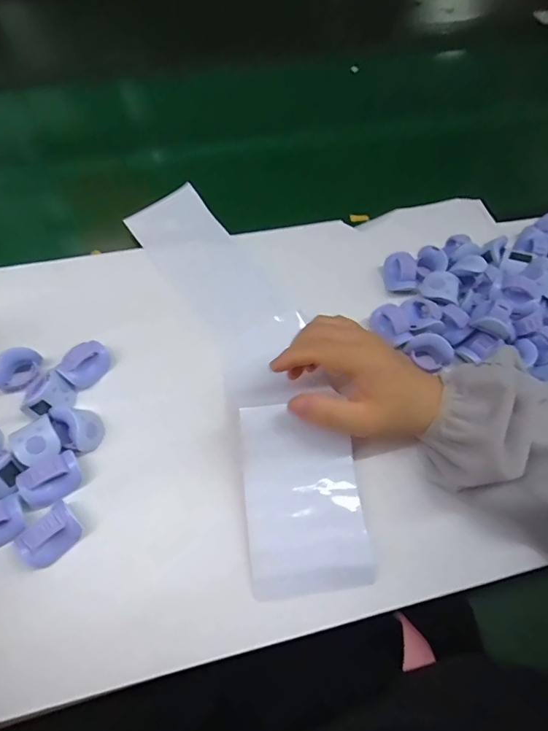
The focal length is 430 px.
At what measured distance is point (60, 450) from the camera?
32.2 cm

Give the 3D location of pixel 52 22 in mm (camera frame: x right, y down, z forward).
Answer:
(-568, -879, 1096)

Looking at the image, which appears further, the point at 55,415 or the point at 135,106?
the point at 135,106

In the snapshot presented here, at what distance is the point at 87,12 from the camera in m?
1.07

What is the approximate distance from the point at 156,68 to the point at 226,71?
0.618 feet

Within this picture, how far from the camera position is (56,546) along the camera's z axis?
0.30 m

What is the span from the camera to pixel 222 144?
4.315 ft

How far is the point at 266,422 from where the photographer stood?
32.0 centimetres

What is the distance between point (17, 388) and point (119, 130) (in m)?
1.18

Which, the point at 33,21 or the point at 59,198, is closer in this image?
the point at 33,21

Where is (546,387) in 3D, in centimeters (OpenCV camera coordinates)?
(20.5, 1.7, 32.1)

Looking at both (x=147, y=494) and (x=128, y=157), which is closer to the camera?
(x=147, y=494)

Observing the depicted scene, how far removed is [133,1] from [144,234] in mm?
970

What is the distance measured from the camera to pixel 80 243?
4.818ft

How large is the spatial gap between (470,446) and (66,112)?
1438 mm

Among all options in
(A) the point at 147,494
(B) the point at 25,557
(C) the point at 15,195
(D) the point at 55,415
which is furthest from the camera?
(C) the point at 15,195

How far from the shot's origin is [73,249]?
1479 mm

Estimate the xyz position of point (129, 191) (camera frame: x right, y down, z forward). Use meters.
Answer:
(-0.468, -0.564, 1.386)

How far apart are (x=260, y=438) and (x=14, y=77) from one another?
1404 mm

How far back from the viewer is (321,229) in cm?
47.7

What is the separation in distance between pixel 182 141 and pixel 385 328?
45.57 inches

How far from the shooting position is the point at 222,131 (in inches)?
50.71

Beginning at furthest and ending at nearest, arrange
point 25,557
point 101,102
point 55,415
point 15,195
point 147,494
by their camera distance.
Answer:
point 15,195, point 101,102, point 147,494, point 55,415, point 25,557
